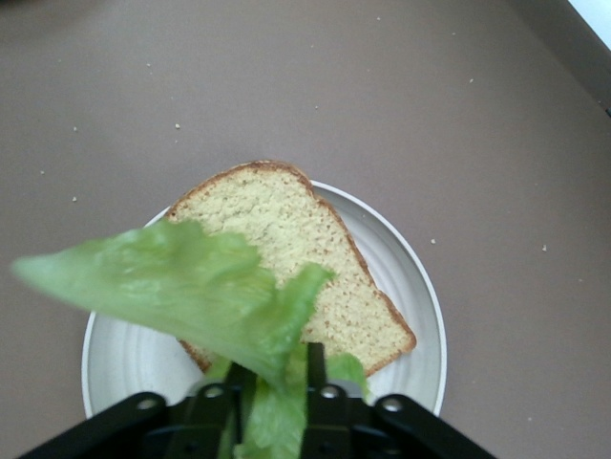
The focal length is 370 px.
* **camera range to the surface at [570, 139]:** 11 in.
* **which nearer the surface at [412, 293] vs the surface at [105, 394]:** The surface at [105, 394].
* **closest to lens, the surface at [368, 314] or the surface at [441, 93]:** The surface at [368, 314].
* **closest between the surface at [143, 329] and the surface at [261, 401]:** The surface at [261, 401].
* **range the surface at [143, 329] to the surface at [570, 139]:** 13 in.
